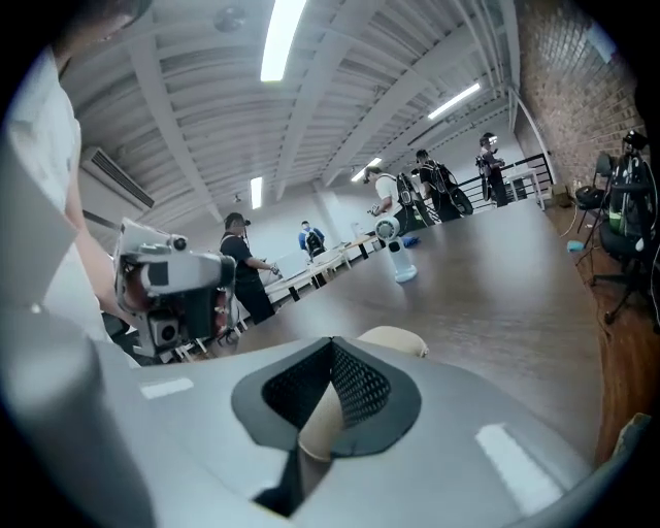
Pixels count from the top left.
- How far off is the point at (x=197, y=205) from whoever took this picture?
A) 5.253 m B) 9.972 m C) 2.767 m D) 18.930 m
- C
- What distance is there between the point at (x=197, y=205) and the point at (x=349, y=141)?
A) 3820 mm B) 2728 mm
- A
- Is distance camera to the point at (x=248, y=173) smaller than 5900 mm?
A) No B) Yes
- B
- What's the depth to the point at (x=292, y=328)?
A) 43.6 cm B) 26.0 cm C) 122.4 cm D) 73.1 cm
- A
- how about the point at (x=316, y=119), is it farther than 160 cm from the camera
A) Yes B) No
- A
